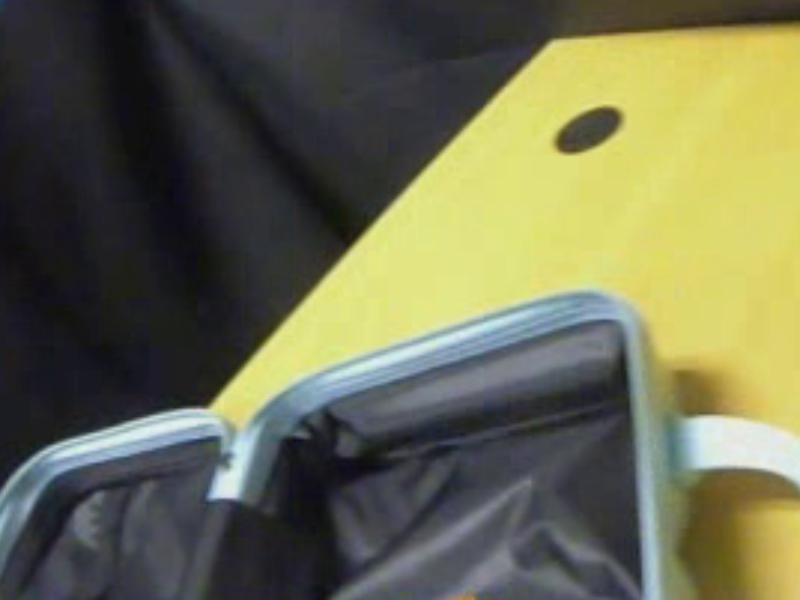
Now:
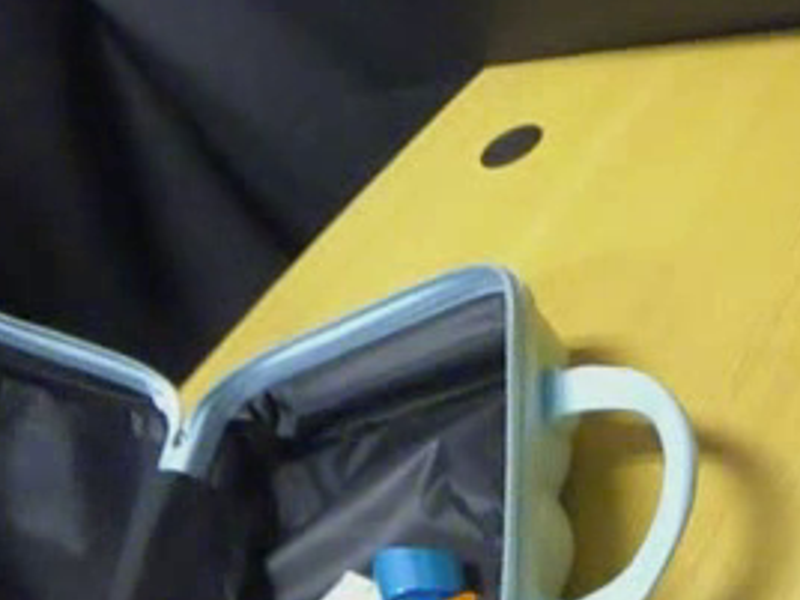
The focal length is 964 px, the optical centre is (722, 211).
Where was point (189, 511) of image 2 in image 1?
[245, 546]
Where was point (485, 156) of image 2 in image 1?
[560, 139]
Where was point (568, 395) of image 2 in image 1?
[697, 449]
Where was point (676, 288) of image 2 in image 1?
[789, 304]
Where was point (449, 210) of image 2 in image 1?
[522, 199]
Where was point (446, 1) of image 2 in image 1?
out of view
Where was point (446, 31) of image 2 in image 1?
out of view
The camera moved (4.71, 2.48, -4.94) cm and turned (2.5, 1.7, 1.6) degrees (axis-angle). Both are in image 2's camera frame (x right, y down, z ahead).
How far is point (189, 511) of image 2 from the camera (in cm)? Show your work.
Match in image 1: (245, 546)
Lens distortion: too large to triangulate
Depth ~ 38.9 cm
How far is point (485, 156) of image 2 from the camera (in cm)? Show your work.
Match in image 1: (560, 139)
Lens distortion: too large to triangulate
Depth ~ 73.2 cm
